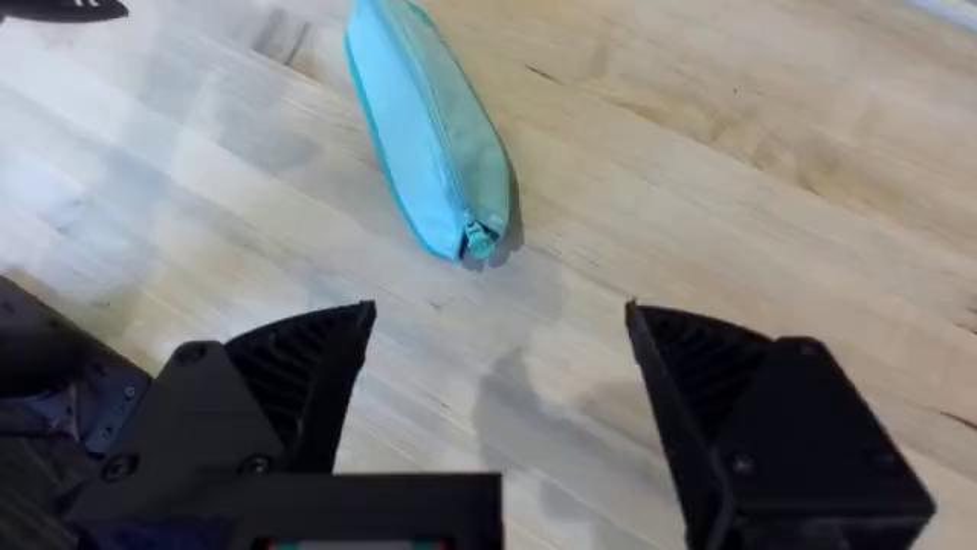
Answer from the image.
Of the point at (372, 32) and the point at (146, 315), the point at (372, 32) is higher.
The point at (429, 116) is eighty millimetres above the table.
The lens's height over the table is four hundred thirty-one millimetres.
